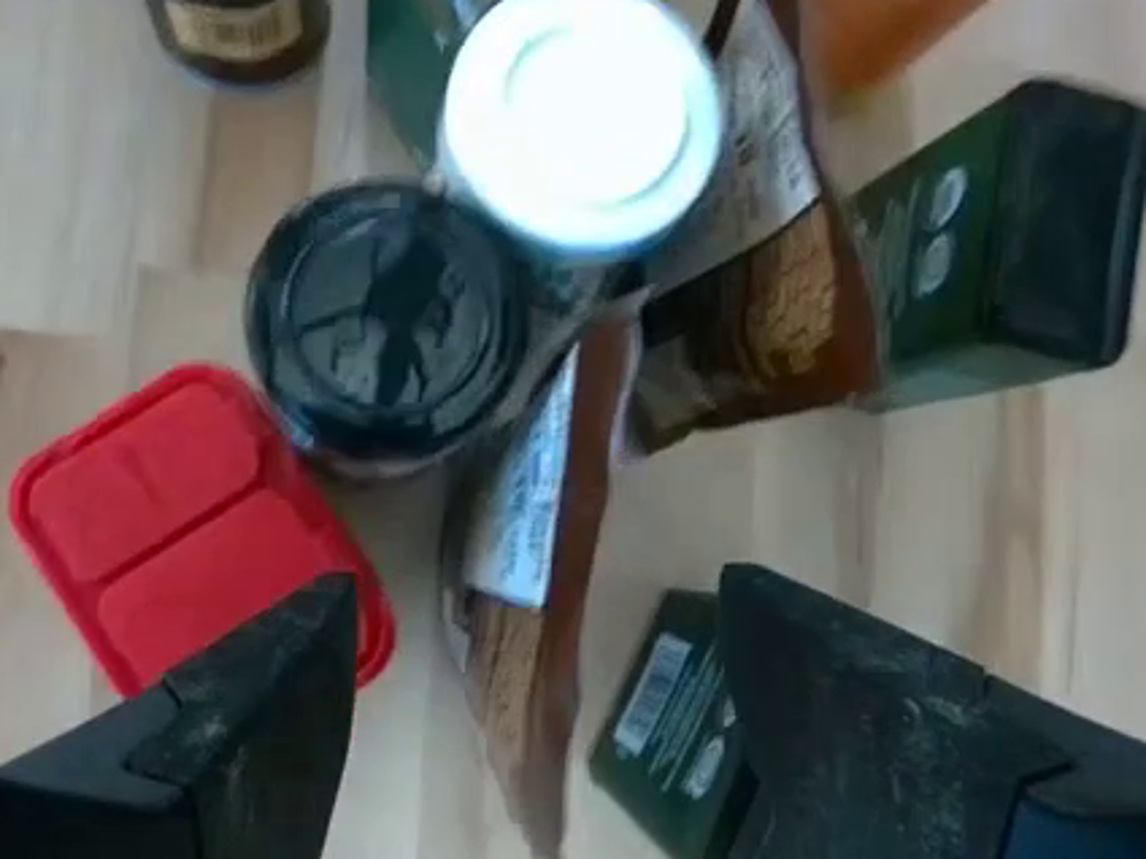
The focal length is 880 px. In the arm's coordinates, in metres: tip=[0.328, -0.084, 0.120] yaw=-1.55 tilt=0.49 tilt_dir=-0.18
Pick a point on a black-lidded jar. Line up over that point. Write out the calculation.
Black-lidded jar: pixel (385, 325)
Where the gripper would land: (471, 594)
Gap right in the picture ≈ -0.018 m
Gap up in the picture ≈ 0.043 m
Picture right, in the arm's axes = (cos(yaw), sin(yaw)) = (cos(-1.55), sin(-1.55)) = (0.021, -1.000)
Picture up, in the arm's axes = (-sin(yaw), cos(yaw)) = (1.000, 0.021)
Move = gap right · picture right + gap up · picture up = -0.018 · (0.021, -1.000) + 0.043 · (1.000, 0.021) = (0.043, 0.019) m
New position = tip + move = (0.328, -0.084) + (0.043, 0.019) = (0.371, -0.065) m
Length of the move = √(0.043² + 0.019²) = 0.047 m
Lined up before moving (within 0.02 m)? 0.047 ≥ 0.02, so no
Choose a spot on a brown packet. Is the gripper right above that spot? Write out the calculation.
Brown packet: pixel (544, 544)
Where the gripper would land: (471, 594)
Gap right in the picture ≈ 0.007 m
Gap up in the picture ≈ 0.009 m
Picture right, in the arm's axes = (cos(yaw), sin(yaw)) = (cos(-1.55), sin(-1.55)) = (0.021, -1.000)
Picture up, in the arm's axes = (-sin(yaw), cos(yaw)) = (1.000, 0.021)
Move = gap right · picture right + gap up · picture up = 0.007 · (0.021, -1.000) + 0.009 · (1.000, 0.021) = (0.009, -0.007) m
New position = tip + move = (0.328, -0.084) + (0.009, -0.007) = (0.337, -0.091) m
Length of the move = √(0.009² + (-0.007)²) = 0.011 m
Lined up (within 0.02 m)? 0.011 < 0.02, so yes
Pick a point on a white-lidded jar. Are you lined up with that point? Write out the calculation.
White-lidded jar: pixel (579, 109)
Where the gripper would land: (471, 594)
Gap right in the picture ≈ 0.013 m
Gap up in the picture ≈ 0.077 m
Picture right, in the arm's axes = (cos(yaw), sin(yaw)) = (cos(-1.55), sin(-1.55)) = (0.021, -1.000)
Picture up, in the arm's axes = (-sin(yaw), cos(yaw)) = (1.000, 0.021)
Move = gap right · picture right + gap up · picture up = 0.013 · (0.021, -1.000) + 0.077 · (1.000, 0.021) = (0.077, -0.011) m
New position = tip + move = (0.328, -0.084) + (0.077, -0.011) = (0.405, -0.095) m
Length of the move = √(0.077² + (-0.011)²) = 0.078 m
Lined up (within 0.02 m)? 0.078 ≥ 0.02, so no
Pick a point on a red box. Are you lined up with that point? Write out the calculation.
Red box: pixel (179, 522)
Where the gripper would land: (471, 594)
Gap right in the picture ≈ -0.053 m
Gap up in the picture ≈ 0.013 m
Picture right, in the arm's axes = (cos(yaw), sin(yaw)) = (cos(-1.55), sin(-1.55)) = (0.021, -1.000)
Picture up, in the arm's axes = (-sin(yaw), cos(yaw)) = (1.000, 0.021)
Move = gap right · picture right + gap up · picture up = -0.053 · (0.021, -1.000) + 0.013 · (1.000, 0.021) = (0.012, 0.053) m
New position = tip + move = (0.328, -0.084) + (0.012, 0.053) = (0.340, -0.031) m
Length of the move = √(0.012² + 0.053²) = 0.054 m
Lined up (within 0.02 m)? 0.054 ≥ 0.02, so no
